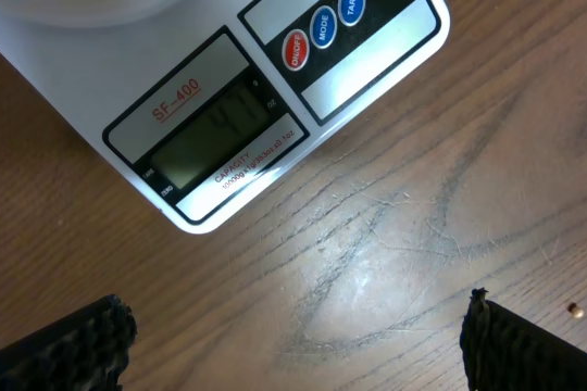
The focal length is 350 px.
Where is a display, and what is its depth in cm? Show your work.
Position in the image: (228, 124)
Edges: (164, 174), (258, 101)
Span in pixels = sqrt((258 - 164)^2 + (174 - 101)^2) = 119 px
True span: about 5.1 cm
Distance from the camera = focal length * true span / span in pixels = 350 * 5.1 / 119 = 15.0 cm
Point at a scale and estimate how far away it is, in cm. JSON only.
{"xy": [204, 90], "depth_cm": 14.2}
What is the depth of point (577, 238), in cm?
19.9
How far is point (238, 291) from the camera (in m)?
0.188
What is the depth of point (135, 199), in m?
0.171
